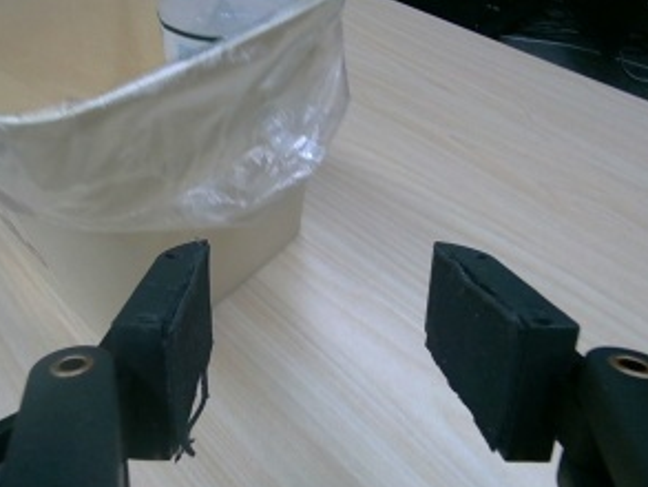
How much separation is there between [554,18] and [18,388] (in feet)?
7.208

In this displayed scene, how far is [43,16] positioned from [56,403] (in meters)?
0.261

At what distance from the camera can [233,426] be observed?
21.7 centimetres

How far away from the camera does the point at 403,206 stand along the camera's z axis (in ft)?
1.058

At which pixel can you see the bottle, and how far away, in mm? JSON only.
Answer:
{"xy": [217, 9], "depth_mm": 178}

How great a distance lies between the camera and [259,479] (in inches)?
8.02

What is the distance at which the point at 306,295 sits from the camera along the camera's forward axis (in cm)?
26.9

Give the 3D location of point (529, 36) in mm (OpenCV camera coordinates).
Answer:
(746, -756, 1829)

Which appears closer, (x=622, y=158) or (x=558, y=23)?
(x=622, y=158)

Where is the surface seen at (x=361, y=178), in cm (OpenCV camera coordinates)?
(2.5, -4.5, 33.8)

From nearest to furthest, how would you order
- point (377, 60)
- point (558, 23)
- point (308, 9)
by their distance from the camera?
point (308, 9)
point (377, 60)
point (558, 23)

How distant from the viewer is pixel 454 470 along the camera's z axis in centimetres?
21.6

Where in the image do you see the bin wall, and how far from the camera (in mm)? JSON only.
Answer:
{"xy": [85, 260], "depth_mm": 176}

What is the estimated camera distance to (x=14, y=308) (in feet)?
0.803

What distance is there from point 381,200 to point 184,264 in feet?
0.806

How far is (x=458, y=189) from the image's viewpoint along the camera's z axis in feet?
1.112

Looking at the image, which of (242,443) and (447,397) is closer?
(242,443)

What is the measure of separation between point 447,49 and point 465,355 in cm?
44.2

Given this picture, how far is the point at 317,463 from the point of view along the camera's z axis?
0.211 m
